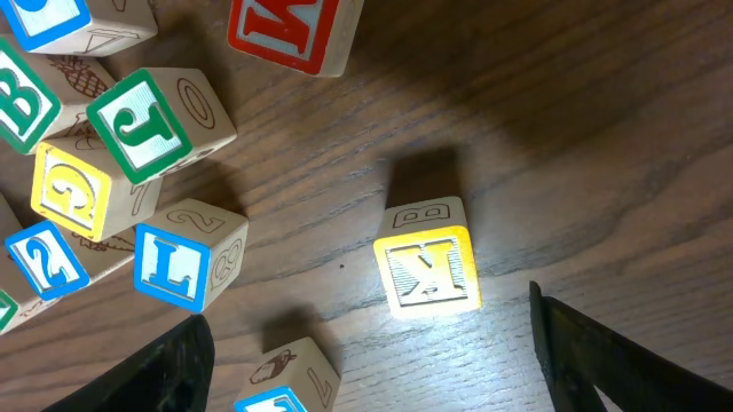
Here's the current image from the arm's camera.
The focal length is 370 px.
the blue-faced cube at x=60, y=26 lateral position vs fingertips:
9.5 cm to the left.
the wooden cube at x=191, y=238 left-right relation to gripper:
Left.
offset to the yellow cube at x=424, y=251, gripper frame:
1.9 cm to the right, 0.9 cm up, 2.9 cm forward.
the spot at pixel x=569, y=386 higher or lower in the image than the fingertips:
Lower.
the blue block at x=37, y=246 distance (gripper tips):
14.0 cm.
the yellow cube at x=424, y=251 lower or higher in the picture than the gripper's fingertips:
Higher.
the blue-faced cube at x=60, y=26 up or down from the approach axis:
Up.
